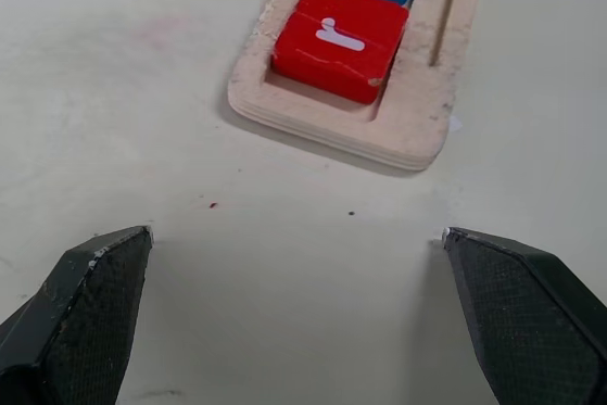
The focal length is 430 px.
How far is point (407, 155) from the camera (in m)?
0.12
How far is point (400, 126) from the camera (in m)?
0.12
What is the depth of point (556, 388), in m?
0.06
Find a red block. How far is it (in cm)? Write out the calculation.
Position in the image: (338, 43)
Edges: (288, 21), (393, 58)
Size in pixels = √((393 − 288)² + (58 − 21)²) = 111 px
Real size ≈ 3.1 cm
Distance = focal length × real size ÷ size in pixels = 430 × 3.1 ÷ 111 = 12.0 cm
